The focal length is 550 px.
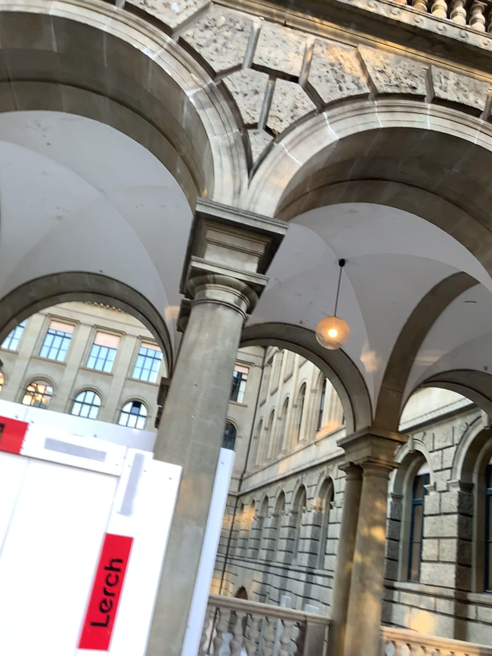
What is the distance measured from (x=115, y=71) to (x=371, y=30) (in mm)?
2122

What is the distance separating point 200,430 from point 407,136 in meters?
2.89

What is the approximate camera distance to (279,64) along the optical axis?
163 inches

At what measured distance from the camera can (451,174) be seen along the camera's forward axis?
15.2ft

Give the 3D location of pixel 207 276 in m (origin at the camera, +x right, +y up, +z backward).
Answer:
(-0.24, 0.28, -3.45)

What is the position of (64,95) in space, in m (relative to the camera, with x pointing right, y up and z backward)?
(-1.57, 1.96, -4.73)

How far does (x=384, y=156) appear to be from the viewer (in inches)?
180

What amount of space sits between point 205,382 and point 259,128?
1.92m

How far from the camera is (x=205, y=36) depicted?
4109 mm

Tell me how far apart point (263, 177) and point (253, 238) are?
1.82 feet

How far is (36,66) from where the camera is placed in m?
4.43

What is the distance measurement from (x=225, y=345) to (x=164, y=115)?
2.22m

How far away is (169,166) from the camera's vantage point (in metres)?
4.80

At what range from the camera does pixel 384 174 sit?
482 cm

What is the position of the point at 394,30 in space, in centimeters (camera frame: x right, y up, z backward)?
(124, 241, -453)

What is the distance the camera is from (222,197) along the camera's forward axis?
367 centimetres

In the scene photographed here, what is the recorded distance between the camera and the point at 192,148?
446 centimetres
